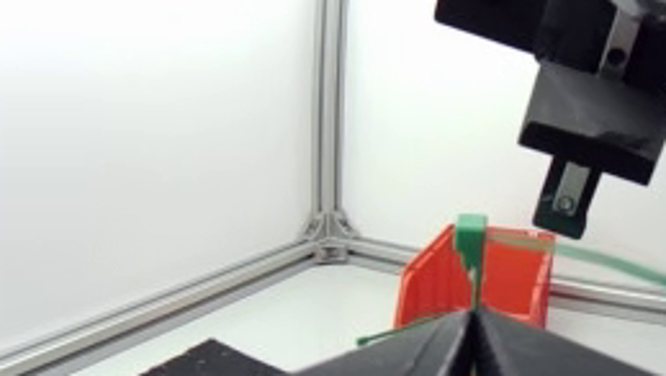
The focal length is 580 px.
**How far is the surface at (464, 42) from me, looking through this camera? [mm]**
That's 837 mm.

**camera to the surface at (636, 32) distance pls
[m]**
Around 0.176 m.

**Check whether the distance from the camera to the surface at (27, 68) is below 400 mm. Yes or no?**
No

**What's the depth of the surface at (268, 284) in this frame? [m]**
0.899 m, roughly.

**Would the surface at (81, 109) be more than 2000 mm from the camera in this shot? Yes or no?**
No

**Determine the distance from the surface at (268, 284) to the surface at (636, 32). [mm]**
Around 779 mm, point to point.

